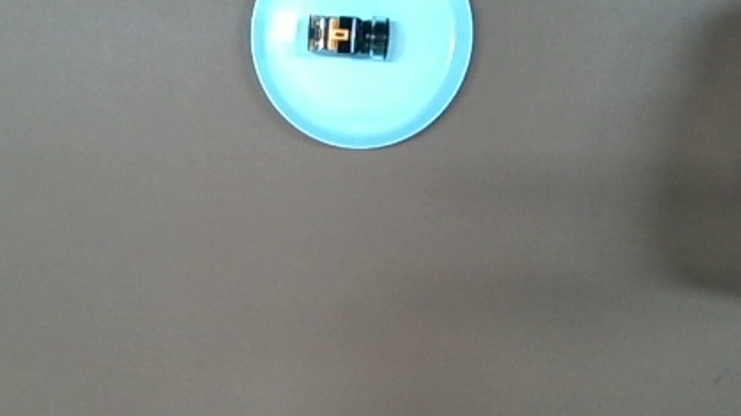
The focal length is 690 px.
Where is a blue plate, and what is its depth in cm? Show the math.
Position in the image: (363, 103)
Opposite edges: (250, 33), (473, 33)
Span in the image = 473 − 250 = 223 px
Real span ≈ 18.7 cm
Distance from the camera = focal length × real span ÷ span in the image = 690 × 18.7 ÷ 223 = 57.9 cm
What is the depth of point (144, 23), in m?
0.60
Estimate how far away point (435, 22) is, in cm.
57.7
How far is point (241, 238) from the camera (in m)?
0.63
